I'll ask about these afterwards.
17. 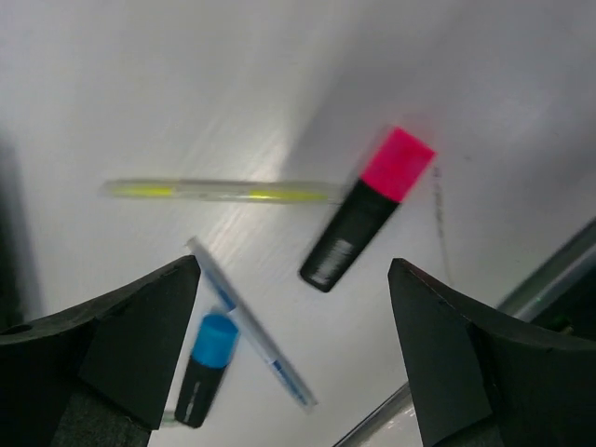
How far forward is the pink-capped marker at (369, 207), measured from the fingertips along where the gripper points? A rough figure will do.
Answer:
2 in
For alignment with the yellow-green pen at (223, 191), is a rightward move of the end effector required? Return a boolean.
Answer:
false
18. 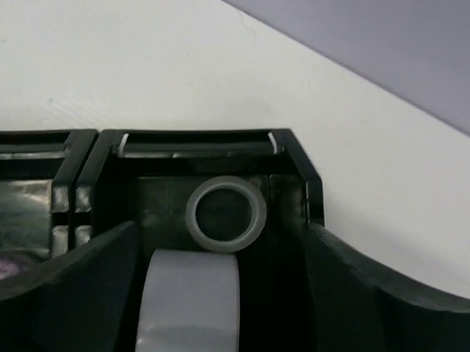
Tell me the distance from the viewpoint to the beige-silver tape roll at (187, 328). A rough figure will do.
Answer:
6 in
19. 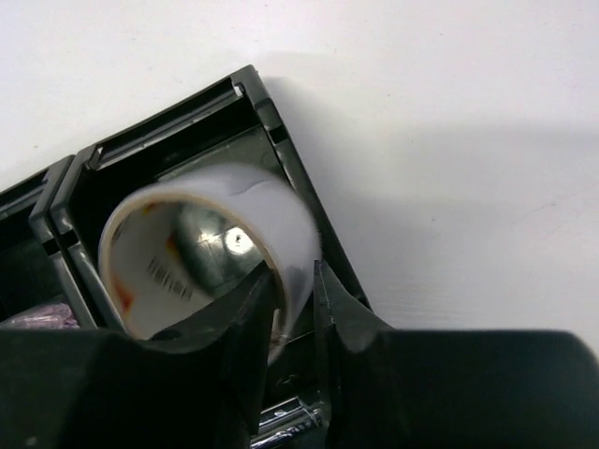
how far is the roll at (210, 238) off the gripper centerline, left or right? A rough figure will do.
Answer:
2 in to the left
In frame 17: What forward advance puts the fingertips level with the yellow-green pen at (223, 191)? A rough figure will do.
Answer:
3 in
